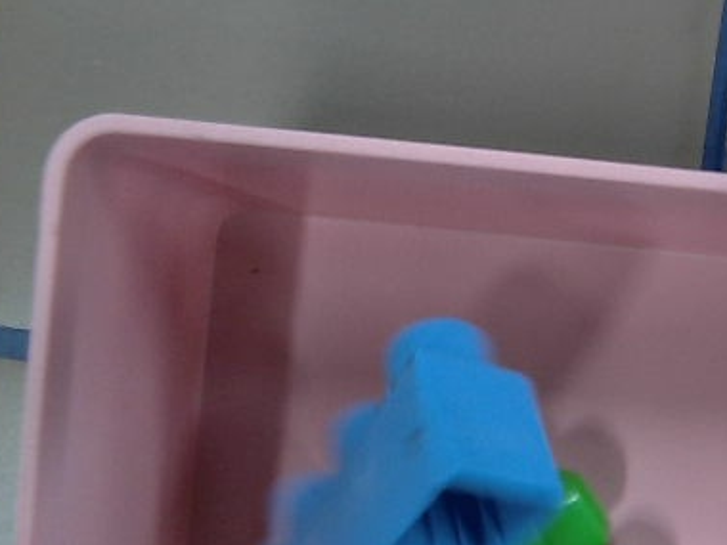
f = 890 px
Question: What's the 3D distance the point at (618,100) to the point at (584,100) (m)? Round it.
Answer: roughly 0.01 m

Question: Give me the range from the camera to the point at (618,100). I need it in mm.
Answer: roughly 285 mm

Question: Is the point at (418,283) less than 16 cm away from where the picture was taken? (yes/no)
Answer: no

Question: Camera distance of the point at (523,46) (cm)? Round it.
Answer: roughly 29 cm

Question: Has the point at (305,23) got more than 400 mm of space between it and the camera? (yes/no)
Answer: no

